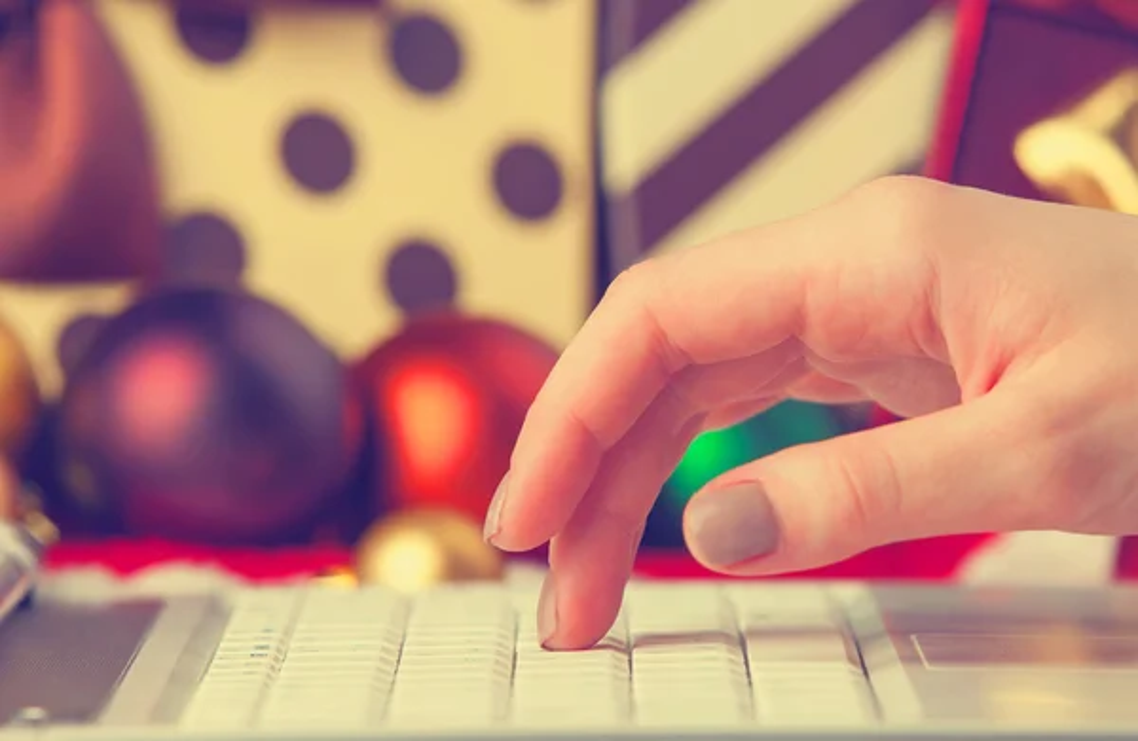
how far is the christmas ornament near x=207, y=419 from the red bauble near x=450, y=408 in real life Roughly 5.4 centimeters in a straight line.
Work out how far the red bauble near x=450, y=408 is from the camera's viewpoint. The camera is 48.7 centimeters from the red bauble near x=450, y=408.
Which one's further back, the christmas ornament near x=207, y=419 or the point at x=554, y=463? I think the christmas ornament near x=207, y=419.
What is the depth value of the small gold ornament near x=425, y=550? Its depth is about 43.6 centimeters.
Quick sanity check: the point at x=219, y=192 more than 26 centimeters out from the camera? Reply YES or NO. YES
